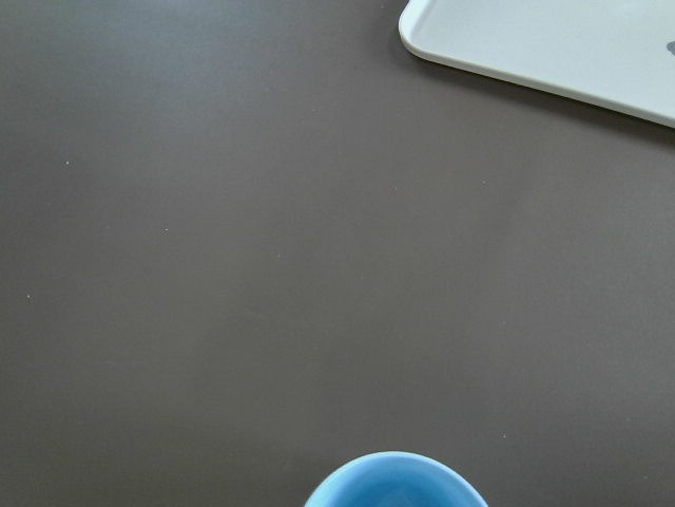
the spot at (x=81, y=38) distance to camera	436 mm
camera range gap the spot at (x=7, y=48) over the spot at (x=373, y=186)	112 mm
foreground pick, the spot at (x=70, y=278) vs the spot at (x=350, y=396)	The spot at (x=350, y=396)
